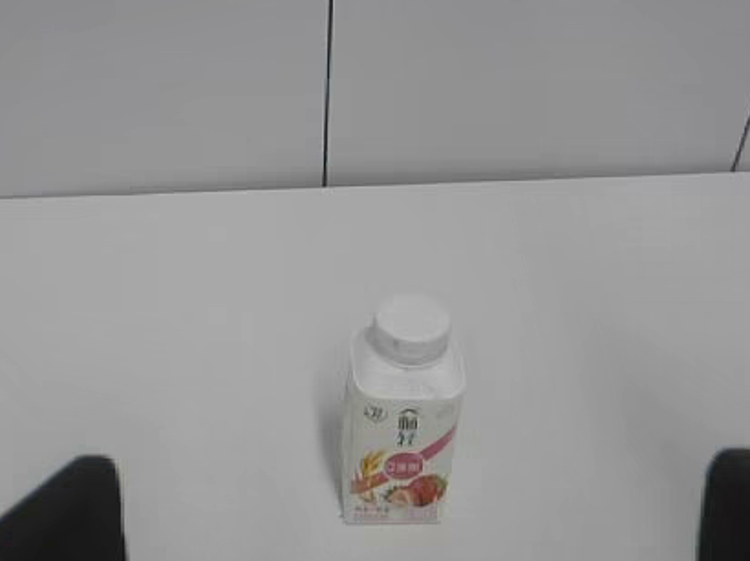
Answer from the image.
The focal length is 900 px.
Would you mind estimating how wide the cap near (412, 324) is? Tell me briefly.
That'd be about 3.8 cm.
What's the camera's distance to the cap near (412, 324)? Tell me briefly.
44.3 cm.
